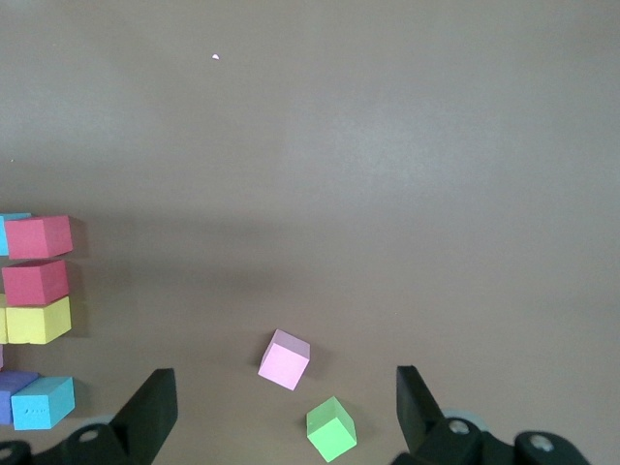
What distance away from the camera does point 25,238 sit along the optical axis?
0.557m

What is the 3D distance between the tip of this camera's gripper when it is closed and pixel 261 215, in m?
0.460

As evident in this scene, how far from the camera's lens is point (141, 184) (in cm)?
60.4

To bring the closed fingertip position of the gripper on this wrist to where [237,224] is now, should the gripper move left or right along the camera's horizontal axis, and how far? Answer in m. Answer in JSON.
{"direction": "left", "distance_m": 0.111}

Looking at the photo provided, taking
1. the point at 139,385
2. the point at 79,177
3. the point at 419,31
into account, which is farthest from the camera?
the point at 139,385

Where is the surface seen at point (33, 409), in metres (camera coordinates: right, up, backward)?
(-0.445, -0.280, -0.593)

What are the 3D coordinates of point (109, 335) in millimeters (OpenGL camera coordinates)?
(-351, -176, -645)

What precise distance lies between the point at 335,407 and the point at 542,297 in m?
0.391

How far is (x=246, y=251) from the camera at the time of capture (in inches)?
24.33

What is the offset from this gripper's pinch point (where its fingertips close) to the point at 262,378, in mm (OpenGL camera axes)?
(-77, -191, -487)

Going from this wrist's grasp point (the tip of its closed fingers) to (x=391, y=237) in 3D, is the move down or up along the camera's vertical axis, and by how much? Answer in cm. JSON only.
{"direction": "up", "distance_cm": 5.4}

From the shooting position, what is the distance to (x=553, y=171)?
589 mm

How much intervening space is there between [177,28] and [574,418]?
927mm

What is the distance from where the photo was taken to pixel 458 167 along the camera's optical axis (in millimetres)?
592

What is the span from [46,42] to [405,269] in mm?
669

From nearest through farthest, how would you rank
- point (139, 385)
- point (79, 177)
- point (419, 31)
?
point (419, 31)
point (79, 177)
point (139, 385)

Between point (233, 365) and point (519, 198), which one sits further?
point (233, 365)

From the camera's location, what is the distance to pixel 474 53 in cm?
56.5

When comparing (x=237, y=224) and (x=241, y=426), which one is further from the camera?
(x=241, y=426)

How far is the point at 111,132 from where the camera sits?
0.593 metres

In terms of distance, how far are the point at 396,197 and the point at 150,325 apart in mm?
468

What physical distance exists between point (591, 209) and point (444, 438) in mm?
654

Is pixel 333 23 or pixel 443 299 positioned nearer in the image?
pixel 333 23

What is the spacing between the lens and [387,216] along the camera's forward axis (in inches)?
23.84

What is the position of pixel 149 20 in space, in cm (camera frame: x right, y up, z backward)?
(-24.8, 32.6, -56.7)

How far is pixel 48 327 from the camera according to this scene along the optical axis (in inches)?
23.03

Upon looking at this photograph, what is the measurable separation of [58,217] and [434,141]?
23.87 inches
